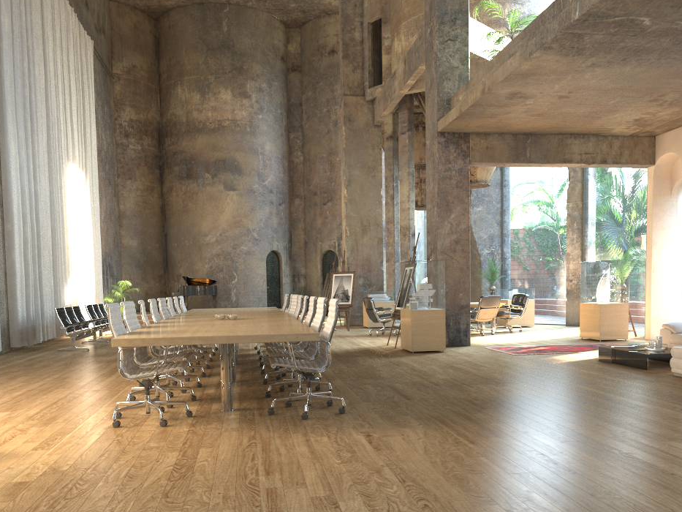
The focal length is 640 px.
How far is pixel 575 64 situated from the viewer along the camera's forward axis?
27.5 feet

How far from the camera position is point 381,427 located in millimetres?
4995

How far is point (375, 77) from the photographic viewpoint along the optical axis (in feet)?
66.1

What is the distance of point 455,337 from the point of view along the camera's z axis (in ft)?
38.3

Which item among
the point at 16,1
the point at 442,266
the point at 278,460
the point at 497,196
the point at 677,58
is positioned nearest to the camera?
the point at 278,460

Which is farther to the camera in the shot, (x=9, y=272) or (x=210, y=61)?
(x=210, y=61)

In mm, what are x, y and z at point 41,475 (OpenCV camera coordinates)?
(-1850, 1345, 3844)

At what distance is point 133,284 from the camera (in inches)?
955

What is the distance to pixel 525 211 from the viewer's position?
37.0 metres

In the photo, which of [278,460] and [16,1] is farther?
[16,1]

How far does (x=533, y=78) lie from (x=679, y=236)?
27.0 metres

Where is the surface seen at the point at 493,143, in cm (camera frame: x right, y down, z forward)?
(275, -201, 1195)

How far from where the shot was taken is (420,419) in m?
5.27

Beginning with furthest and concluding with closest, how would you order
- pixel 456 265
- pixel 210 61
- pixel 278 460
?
pixel 210 61, pixel 456 265, pixel 278 460

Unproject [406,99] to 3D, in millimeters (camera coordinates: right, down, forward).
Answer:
(1788, -4206, 18072)

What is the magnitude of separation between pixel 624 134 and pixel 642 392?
23.6ft

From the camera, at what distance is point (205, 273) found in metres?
24.4

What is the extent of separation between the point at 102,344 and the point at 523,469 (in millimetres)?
11816

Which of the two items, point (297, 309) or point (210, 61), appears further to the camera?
point (210, 61)

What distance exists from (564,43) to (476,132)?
4172 millimetres

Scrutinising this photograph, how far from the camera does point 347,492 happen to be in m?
3.38

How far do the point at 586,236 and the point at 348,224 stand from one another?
17025 millimetres

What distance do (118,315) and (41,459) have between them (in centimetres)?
160
